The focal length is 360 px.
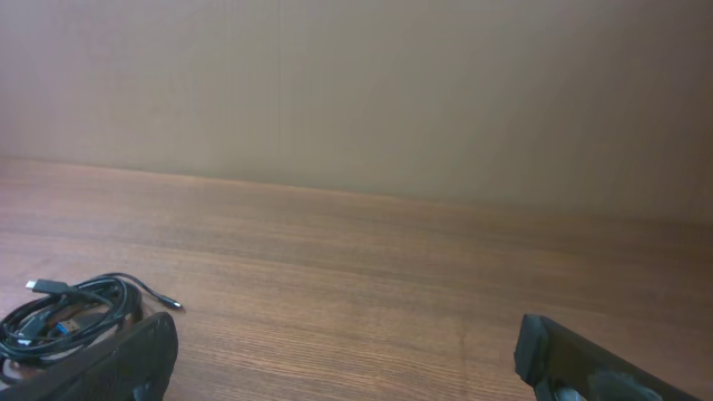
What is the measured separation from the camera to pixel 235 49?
0.58 meters

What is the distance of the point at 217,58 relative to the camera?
590 millimetres

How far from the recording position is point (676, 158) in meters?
0.55

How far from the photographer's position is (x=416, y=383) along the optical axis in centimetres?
29.4

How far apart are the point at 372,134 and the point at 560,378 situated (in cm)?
54.5

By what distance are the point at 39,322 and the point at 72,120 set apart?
1.688ft

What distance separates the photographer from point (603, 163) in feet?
1.85

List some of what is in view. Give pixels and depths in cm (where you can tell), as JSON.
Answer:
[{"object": "plain wall", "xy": [357, 90], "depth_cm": 57.8}, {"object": "cables", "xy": [67, 315]}]

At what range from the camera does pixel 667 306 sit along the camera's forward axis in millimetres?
393

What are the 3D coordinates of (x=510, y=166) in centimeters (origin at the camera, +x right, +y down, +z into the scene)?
(25.8, -5.4, 59.0)

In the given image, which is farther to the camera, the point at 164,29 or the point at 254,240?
the point at 164,29

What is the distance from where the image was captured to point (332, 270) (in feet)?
1.41

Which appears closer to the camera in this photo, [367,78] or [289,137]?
[367,78]

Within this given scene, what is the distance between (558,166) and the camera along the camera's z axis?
1.897 feet

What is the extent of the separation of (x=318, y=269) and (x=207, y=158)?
36.4 cm

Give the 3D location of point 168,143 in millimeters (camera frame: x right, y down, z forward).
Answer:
(-342, -104, 666)

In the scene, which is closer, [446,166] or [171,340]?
[171,340]

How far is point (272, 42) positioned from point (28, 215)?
43.8cm
